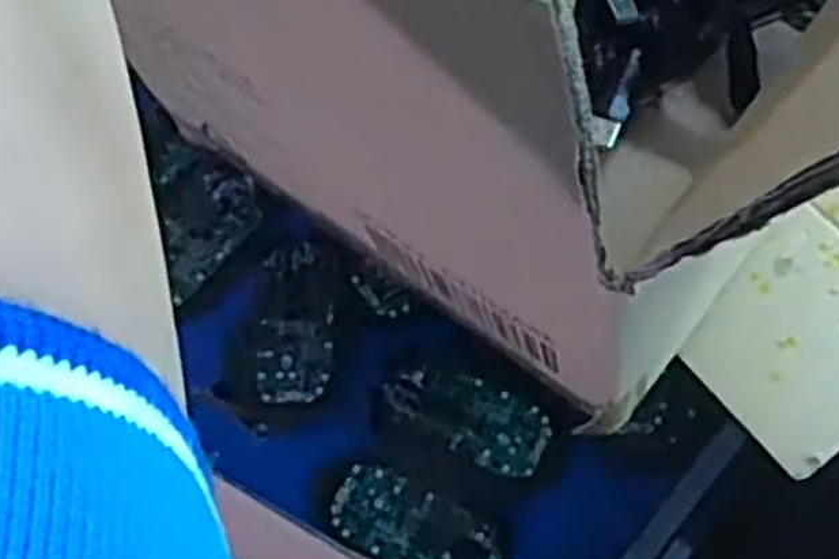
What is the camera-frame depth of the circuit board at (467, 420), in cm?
57.8
